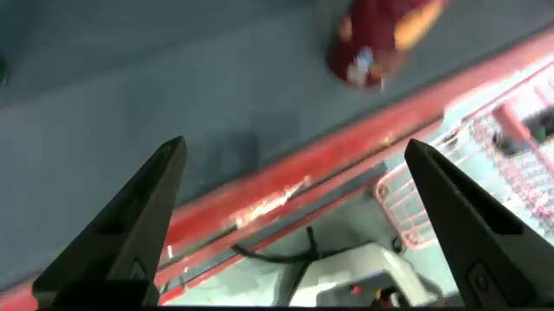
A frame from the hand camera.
Question: How much more depth does the spot at (307, 241) have than the spot at (54, 115) in meters?
Answer: 0.879 m

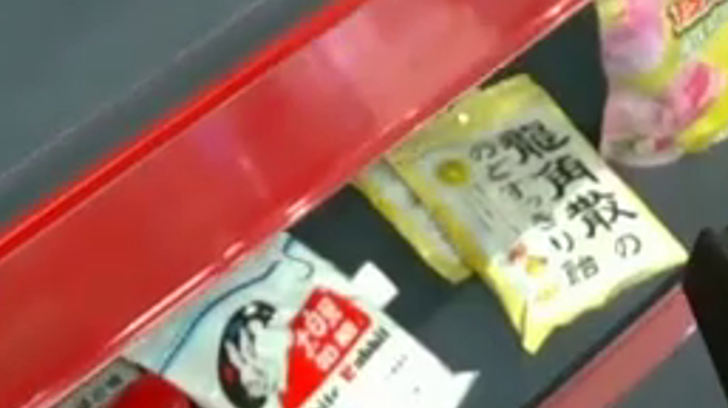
Question: How much more depth does the spot at (658, 372) have than the spot at (83, 199) in meters?
Answer: 0.816 m

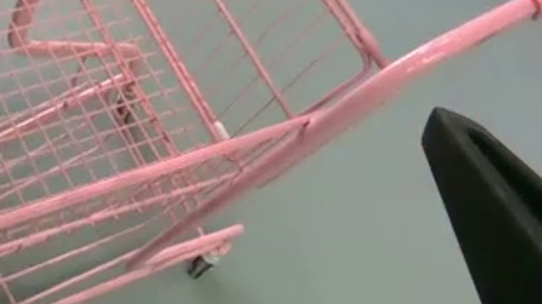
Question: How much more depth does the spot at (193, 16) have than the spot at (56, 92) in meters?
Answer: 0.221 m

